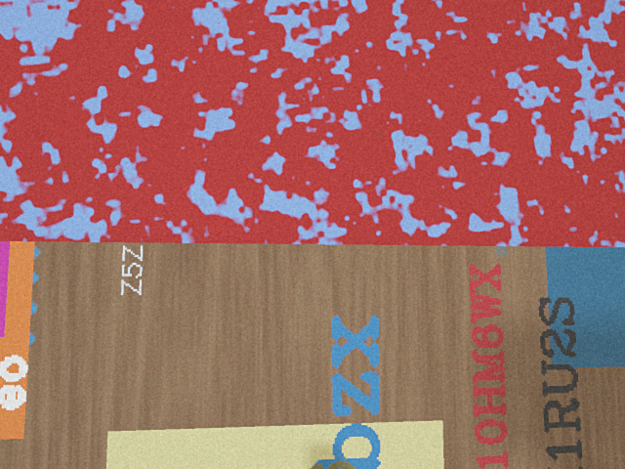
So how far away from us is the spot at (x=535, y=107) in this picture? 24.2 centimeters
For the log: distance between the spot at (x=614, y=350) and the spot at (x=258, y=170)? 14.4 centimeters
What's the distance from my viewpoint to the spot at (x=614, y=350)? 23.1 centimeters
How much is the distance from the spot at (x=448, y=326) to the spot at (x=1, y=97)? 17.1 centimeters
